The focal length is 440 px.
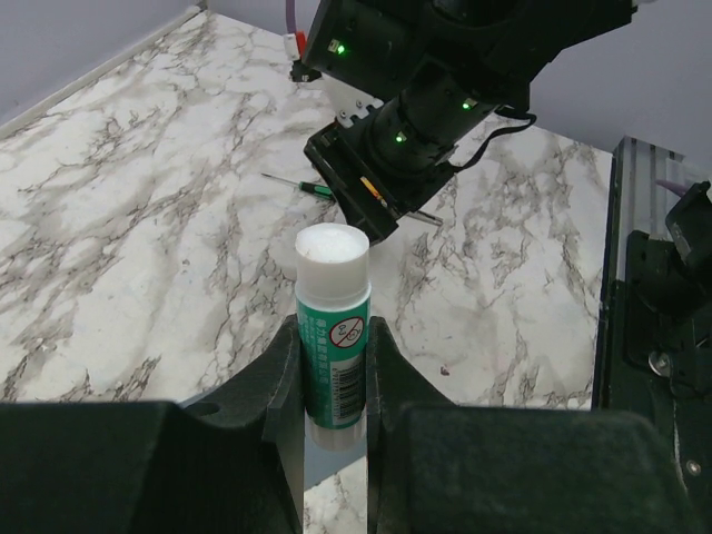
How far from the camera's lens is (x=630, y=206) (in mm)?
585

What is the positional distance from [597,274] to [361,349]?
1.582 feet

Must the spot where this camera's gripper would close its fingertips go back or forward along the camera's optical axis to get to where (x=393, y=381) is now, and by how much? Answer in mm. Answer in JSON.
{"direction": "back", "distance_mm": 59}

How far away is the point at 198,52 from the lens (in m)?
0.662

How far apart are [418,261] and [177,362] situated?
0.262 m

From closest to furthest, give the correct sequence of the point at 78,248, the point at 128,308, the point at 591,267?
the point at 128,308 < the point at 78,248 < the point at 591,267

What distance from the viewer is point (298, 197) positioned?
0.513 m

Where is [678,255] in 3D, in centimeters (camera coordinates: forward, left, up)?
(44.6, -32.9, 1.8)

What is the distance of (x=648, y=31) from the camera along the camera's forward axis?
555 mm

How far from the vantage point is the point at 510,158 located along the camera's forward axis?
612mm

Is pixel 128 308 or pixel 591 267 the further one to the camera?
pixel 591 267

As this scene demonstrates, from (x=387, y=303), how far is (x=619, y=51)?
48.3 cm

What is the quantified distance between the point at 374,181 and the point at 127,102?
0.422 metres

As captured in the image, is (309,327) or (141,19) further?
(141,19)

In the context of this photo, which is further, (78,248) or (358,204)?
(78,248)

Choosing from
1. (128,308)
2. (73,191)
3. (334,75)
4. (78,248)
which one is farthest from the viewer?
(73,191)

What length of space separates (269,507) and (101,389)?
36.7 centimetres

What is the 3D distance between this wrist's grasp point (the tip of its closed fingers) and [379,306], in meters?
0.293

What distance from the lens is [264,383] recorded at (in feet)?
0.292

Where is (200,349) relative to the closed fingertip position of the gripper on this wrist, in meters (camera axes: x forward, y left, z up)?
(0.240, 0.136, -0.050)

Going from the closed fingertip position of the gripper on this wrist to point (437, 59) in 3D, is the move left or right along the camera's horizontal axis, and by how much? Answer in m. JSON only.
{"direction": "right", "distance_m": 0.052}

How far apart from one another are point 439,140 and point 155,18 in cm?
63.5

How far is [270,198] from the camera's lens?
0.506 meters

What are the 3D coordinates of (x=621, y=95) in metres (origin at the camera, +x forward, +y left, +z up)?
(0.622, -0.377, 0.256)

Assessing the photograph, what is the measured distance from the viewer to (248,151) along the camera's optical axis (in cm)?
54.7

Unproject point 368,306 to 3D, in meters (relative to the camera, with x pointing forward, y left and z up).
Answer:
(0.112, -0.002, -0.009)

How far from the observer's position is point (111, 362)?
0.372 metres
